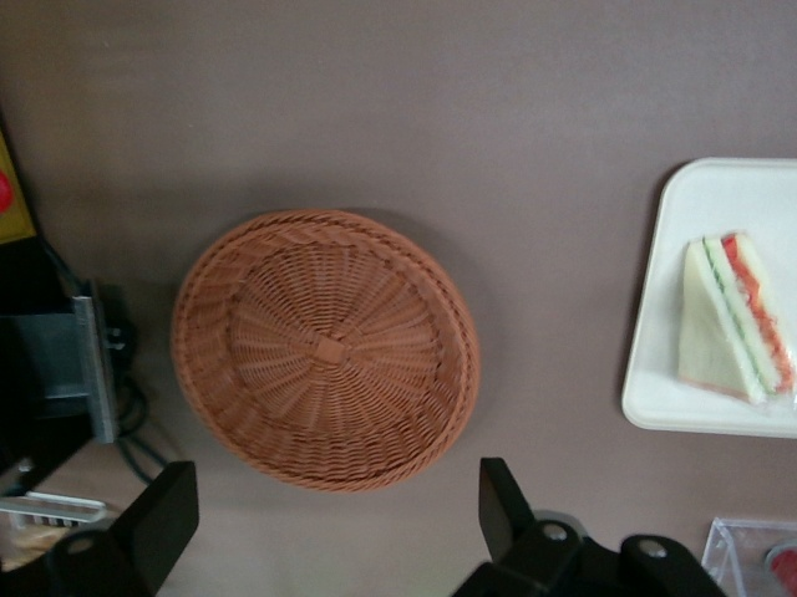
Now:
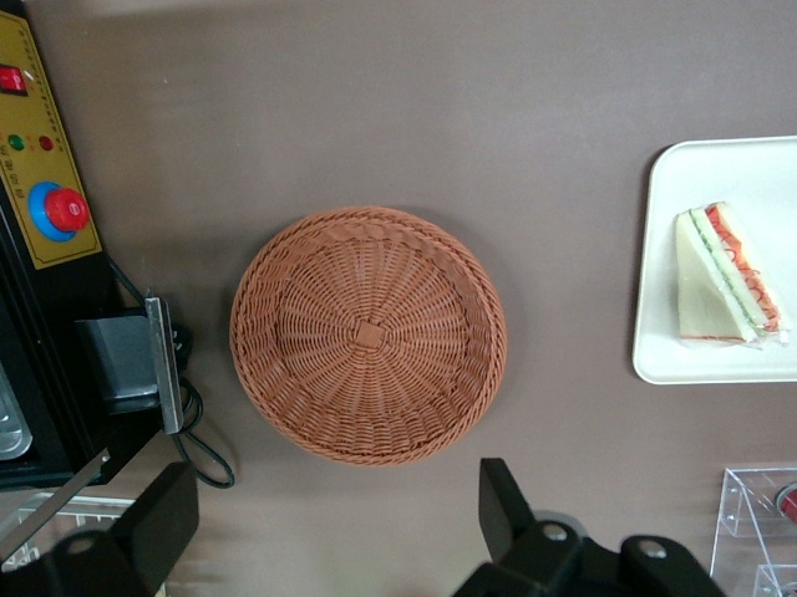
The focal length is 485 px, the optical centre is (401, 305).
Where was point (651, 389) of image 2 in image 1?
[640, 433]
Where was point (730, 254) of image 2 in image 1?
[745, 296]
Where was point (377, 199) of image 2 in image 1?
[345, 199]
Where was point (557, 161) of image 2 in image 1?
[554, 170]
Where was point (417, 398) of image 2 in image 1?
[380, 421]
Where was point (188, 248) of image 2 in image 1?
[133, 238]
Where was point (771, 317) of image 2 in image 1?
[784, 377]
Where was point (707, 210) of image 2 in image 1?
[724, 241]
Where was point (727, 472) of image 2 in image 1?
[714, 525]
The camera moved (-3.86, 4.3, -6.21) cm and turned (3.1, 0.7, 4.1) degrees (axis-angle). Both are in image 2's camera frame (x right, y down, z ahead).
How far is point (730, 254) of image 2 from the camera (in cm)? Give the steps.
Same point in image 1: (745, 296)
Lens distortion: small
Corrected for the turn = (745, 296) rotated by (-3.1, -0.7, -4.1) degrees = (735, 298)
Shift in y = 298 − 254 = 44 px
Pixels from centre = 298 − 305 = -7 px
Depth = (focal length × move down − pixels from centre × move ahead) ÷ shift = (485 × 4.3 − (-7) × (-6.21)) ÷ 44 = (2085.5 − 43.47) ÷ 44 = 2042.03 ÷ 44 = 46.4 cm
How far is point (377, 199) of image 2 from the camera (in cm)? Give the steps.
Same point in image 1: (345, 199)
Lens distortion: small
Corrected for the turn = (345, 199) rotated by (-3.1, -0.7, -4.1) degrees = (333, 230)
Shift in x = 333 − 377 = -44 px
Pixels from centre = 333 − 401 = -68 px
Depth = (focal length × move right − pixels from centre × move ahead) ÷ shift = (485 × (-3.86) − (-68) × (-6.21)) ÷ (-44) = (-1872.1 − 422.28) ÷ (-44) = -2294.38 ÷ (-44) = 52.1 cm
